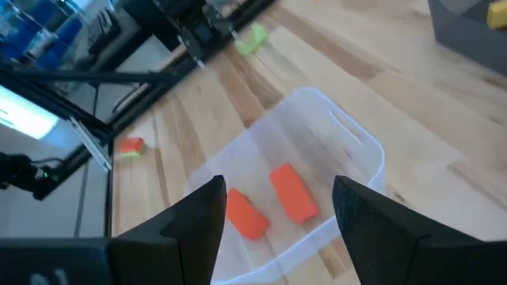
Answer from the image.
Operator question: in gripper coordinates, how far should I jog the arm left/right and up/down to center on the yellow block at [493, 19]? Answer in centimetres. 26 centimetres to the right, 9 centimetres up.
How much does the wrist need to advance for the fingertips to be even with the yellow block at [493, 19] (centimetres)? 22 centimetres.
